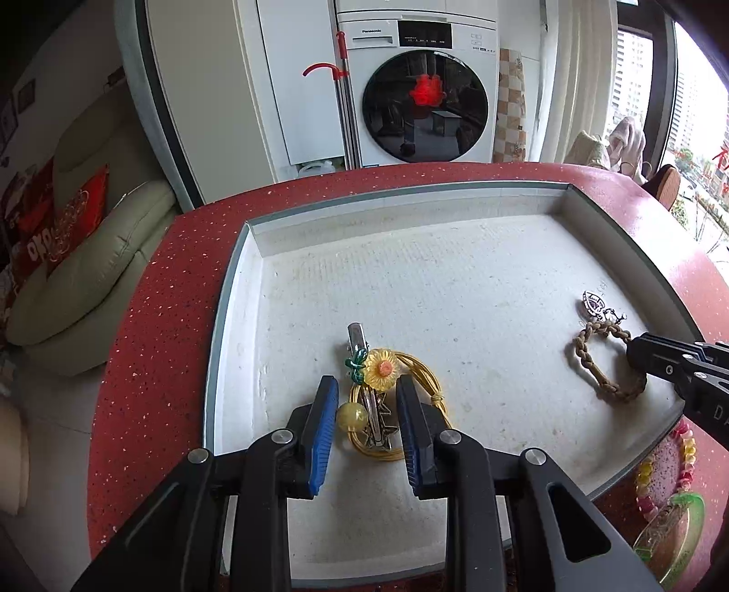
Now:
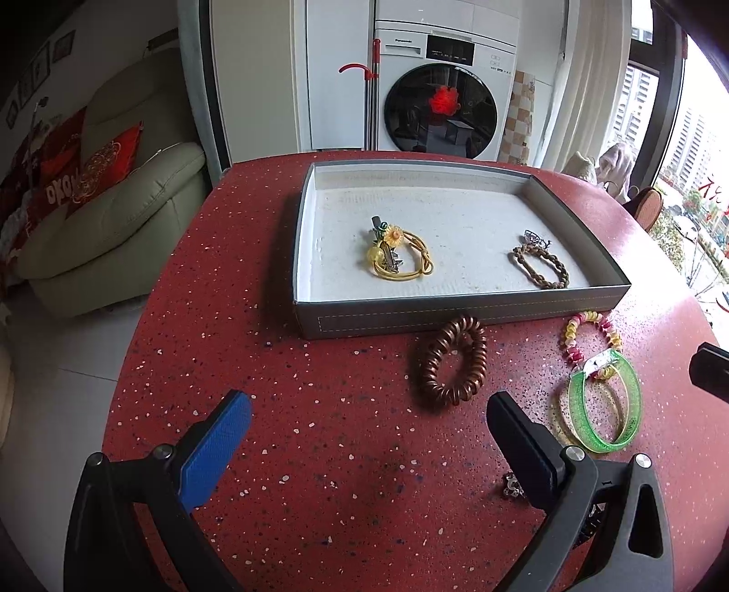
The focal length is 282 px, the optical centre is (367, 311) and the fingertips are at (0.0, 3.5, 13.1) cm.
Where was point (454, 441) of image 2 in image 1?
out of view
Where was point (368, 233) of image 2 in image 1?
[339, 350]
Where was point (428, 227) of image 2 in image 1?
[439, 321]
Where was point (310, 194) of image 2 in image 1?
[246, 276]
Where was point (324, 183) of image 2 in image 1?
[270, 246]
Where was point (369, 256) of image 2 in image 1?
[338, 422]
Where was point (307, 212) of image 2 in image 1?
[238, 318]
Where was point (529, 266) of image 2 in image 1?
[597, 369]
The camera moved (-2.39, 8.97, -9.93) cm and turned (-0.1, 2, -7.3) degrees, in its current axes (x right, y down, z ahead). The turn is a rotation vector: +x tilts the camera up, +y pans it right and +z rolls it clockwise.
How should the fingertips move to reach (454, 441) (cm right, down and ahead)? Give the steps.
Same point in image 1: out of view, so can't triangulate
Depth by eye ≈ 14.0 cm
Right of the camera ≈ 4.9 cm
Down from the camera ≈ 7.2 cm
Offset = (right, down, depth) − fingertips = (4.9, 7.2, 14.0) − (0.0, 3.5, 13.1) = (4.9, 3.7, 0.9) cm
Would closing now pinch that exact spot? no
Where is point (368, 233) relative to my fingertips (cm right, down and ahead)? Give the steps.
Same point in image 1: (339, 350)
Lens distortion: small
Without the rotation = (339, 350) rotated by (0.1, -2, 7.3) degrees = (324, 345)
Parallax in y = 345 − 233 = 112 px
Pixels from centre = 345 − 311 = 34 px
Depth = (focal length × move down − pixels from centre × move ahead) / parallax = (282 × 8.97 − 34 × (-9.93)) / 112 = (2529.54 − (-337.62)) / 112 = 2867.16 / 112 = 25.6 cm
Right of the camera ≈ 0.1 cm
Down from the camera ≈ -7.3 cm
Offset = (right, down, depth) − fingertips = (0.1, -7.3, 25.6) − (0.0, 3.5, 13.1) = (0.1, -10.8, 12.5) cm
Would closing now pinch that exact spot? no
